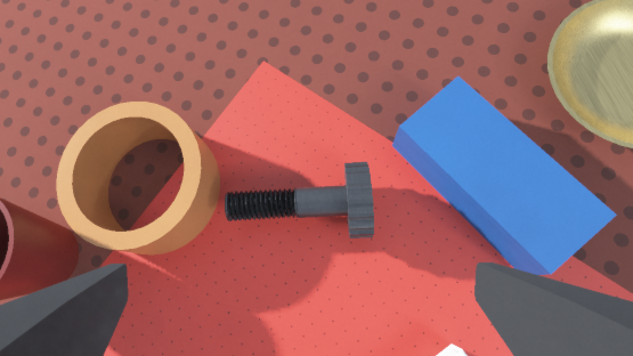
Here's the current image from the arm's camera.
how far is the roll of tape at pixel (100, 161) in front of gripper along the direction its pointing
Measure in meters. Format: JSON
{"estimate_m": 0.186}
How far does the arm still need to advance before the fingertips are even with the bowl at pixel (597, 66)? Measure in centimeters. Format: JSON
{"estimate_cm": 17.6}
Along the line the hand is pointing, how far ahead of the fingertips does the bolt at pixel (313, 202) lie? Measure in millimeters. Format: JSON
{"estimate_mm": 138}
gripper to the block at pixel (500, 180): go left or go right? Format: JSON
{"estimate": "right"}
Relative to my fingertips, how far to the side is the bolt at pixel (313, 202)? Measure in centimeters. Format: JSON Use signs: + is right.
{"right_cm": 1.9}
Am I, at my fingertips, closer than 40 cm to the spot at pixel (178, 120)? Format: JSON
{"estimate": true}
